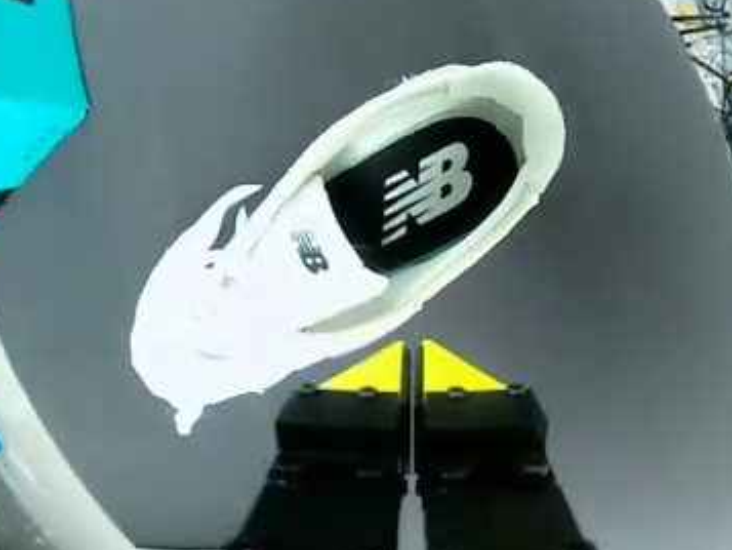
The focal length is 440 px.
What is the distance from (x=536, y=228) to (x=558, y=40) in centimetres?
11.9

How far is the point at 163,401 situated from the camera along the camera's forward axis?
32.4 cm

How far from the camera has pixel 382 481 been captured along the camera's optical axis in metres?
0.074

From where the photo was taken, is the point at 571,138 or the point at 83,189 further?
the point at 83,189

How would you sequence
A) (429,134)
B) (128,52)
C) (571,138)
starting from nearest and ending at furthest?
(429,134) → (571,138) → (128,52)

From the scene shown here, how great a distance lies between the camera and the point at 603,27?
20.7 centimetres

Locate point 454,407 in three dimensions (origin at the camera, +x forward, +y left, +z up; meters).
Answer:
(0.084, -0.017, -0.027)

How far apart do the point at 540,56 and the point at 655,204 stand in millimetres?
121

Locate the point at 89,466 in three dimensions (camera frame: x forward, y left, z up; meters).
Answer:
(0.376, 0.308, -0.229)

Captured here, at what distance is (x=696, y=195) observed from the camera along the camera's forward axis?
22.4 centimetres

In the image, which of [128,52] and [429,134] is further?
[128,52]

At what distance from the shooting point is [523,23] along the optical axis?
0.708 feet

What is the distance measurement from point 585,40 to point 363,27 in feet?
0.460

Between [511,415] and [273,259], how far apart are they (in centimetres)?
12.4

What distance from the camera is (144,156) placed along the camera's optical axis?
275 millimetres

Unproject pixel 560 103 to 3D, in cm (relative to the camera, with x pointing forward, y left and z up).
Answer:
(22.5, -11.7, 10.0)

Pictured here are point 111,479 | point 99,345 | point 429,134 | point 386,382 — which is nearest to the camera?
point 386,382

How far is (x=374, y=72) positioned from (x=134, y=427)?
359 mm

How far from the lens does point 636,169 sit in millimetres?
227

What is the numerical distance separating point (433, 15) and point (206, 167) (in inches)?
6.95

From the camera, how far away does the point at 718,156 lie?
8.42 inches

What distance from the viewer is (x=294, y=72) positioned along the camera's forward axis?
0.803ft
